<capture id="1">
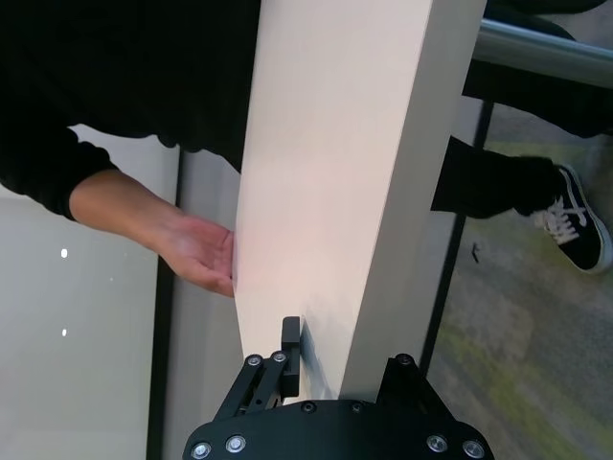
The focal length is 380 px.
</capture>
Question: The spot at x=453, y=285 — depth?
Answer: ~1.4 metres

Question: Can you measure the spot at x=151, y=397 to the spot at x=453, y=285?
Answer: ~1.2 metres

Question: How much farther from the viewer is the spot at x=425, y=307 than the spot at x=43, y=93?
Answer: ~1.0 metres

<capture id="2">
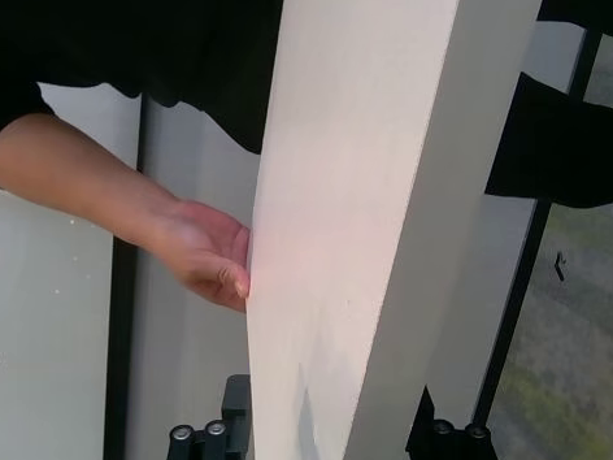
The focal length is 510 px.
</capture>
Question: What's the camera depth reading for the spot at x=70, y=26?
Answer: ~0.5 metres

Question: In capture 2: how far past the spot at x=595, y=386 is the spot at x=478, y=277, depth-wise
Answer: ~0.3 metres

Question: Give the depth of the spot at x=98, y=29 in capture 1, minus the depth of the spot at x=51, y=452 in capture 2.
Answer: -0.8 metres

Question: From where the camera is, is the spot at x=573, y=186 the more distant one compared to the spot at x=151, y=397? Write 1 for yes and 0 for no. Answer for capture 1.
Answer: 0

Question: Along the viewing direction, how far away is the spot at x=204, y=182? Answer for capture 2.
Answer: ~1.2 metres

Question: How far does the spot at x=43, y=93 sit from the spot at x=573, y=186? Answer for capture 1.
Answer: ~1.1 metres

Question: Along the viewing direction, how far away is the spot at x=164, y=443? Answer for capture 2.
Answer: ~1.3 metres

